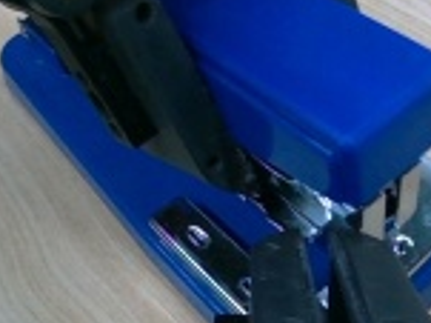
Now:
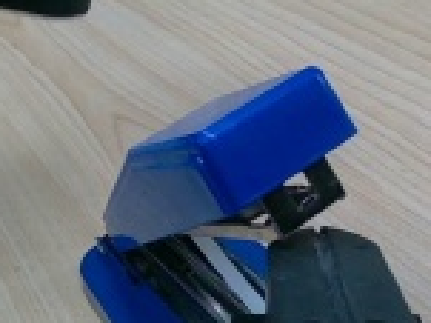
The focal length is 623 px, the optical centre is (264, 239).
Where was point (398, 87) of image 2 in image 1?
out of view
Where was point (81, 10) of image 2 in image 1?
moved
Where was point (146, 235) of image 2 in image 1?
out of view
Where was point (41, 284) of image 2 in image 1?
out of view
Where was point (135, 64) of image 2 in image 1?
out of view
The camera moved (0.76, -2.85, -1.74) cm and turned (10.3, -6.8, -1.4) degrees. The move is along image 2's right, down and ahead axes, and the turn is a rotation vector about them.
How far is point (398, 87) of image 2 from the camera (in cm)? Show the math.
In image 1: out of view, so can't triangulate
Depth by eye ~ 26.2 cm
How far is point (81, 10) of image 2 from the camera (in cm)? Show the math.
In image 1: it moved, so can't triangulate
Depth by eye ~ 17.1 cm
